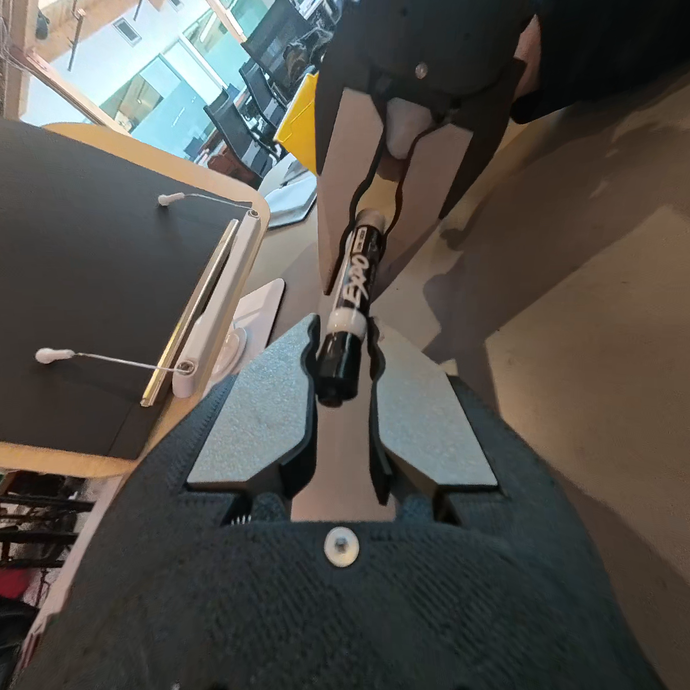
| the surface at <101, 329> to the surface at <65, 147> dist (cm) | 22.0 |
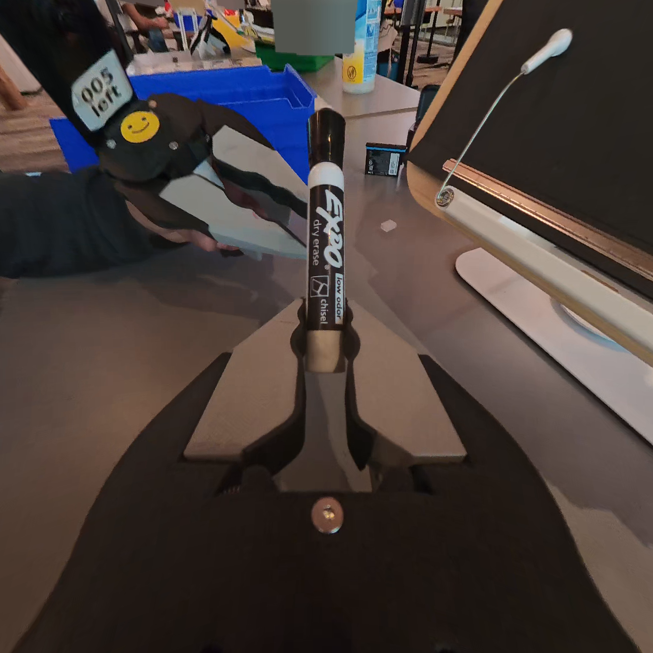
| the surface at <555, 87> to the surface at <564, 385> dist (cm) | 18.5 |
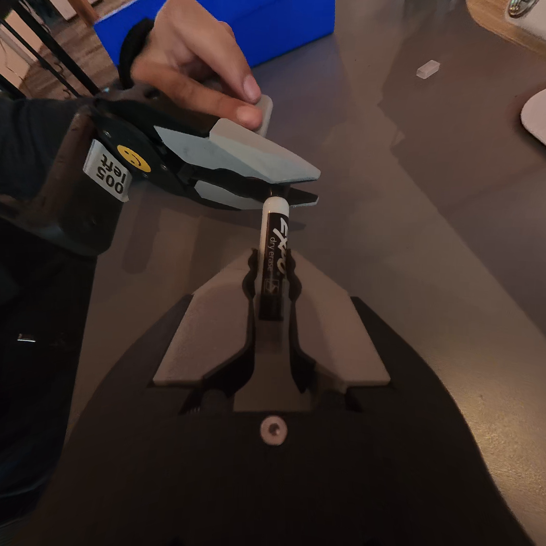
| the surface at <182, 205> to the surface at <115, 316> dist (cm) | 13.6 |
